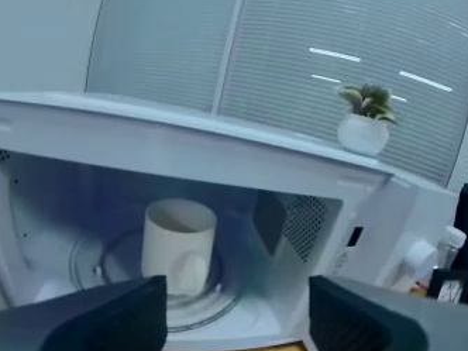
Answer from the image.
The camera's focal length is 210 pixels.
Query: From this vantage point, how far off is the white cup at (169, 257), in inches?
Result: 7.9 inches from the camera.
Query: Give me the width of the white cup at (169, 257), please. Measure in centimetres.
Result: The white cup at (169, 257): about 7.2 centimetres.
